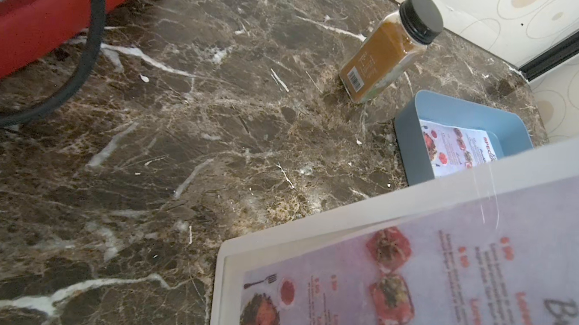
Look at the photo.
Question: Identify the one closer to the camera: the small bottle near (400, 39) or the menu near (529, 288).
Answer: menu

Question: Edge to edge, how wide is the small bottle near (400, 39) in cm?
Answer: 4.6

